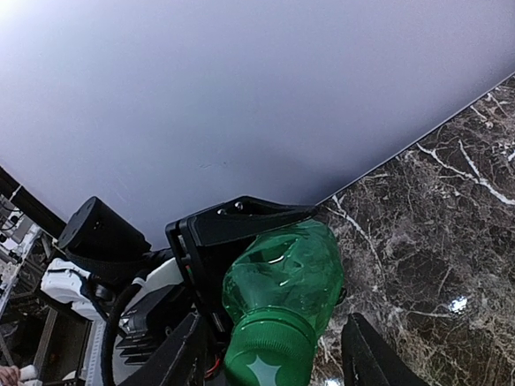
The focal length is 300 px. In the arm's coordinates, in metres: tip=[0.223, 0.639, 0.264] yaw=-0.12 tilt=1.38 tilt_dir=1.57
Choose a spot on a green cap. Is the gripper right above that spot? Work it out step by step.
Green cap: pixel (266, 364)
Spot straight below the gripper: (275, 328)
Gap right in the picture ≈ -0.001 m
Gap up in the picture ≈ -0.014 m
Picture right, in the arm's axes = (cos(yaw), sin(yaw)) = (cos(-0.12), sin(-0.12)) = (0.993, -0.120)
Picture up, in the arm's axes = (-sin(yaw), cos(yaw)) = (0.120, 0.993)
Move = gap right * picture right + gap up * picture up = -0.001 * (0.993, -0.120) + (-0.014) * (0.120, 0.993) = (-0.003, -0.014) m
New position = tip + move = (0.223, 0.639) + (-0.003, -0.014) = (0.220, 0.625) m
Length of the move = sqrt((-0.003)^2 + (-0.014)^2) = 0.014 m
Lined up (within 0.02 m)? 0.014 < 0.02, so yes
